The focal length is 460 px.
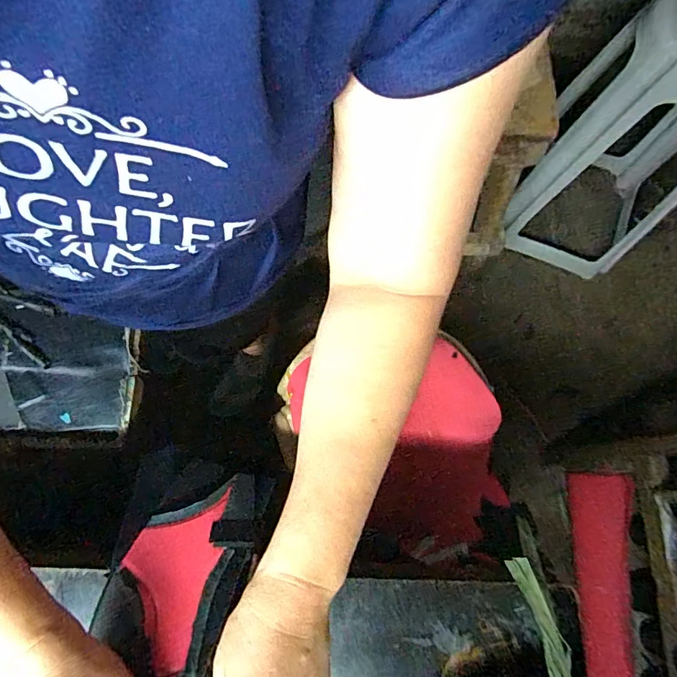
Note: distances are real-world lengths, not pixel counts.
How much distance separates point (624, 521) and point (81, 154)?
124.5 centimetres

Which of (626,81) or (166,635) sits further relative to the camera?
(626,81)

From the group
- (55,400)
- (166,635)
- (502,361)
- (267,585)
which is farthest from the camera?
(502,361)

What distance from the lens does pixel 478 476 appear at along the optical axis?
0.649m

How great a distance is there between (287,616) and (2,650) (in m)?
0.160

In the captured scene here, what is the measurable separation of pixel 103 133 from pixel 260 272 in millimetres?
247

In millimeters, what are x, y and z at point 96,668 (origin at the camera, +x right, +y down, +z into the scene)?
(-141, 193, 242)

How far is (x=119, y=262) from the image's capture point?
292 mm

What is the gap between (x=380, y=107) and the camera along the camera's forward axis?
0.688 ft

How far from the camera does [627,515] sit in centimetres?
105.1

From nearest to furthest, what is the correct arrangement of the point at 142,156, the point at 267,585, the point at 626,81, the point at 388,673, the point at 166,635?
the point at 142,156
the point at 267,585
the point at 166,635
the point at 388,673
the point at 626,81

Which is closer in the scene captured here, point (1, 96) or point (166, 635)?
point (1, 96)

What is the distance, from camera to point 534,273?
4.537 ft

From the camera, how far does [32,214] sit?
22.7cm

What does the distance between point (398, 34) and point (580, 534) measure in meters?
1.326

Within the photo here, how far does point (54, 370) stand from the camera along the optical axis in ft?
2.068

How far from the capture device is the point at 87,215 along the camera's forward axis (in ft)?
0.756

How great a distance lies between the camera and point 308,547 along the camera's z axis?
264 mm

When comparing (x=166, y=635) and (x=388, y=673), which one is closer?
(x=166, y=635)

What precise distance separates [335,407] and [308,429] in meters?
0.026

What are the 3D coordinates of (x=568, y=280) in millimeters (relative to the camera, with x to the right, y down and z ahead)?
(642, -155, 1389)

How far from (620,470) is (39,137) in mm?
1194

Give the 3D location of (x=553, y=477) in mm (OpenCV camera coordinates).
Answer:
(517, 343, 1146)
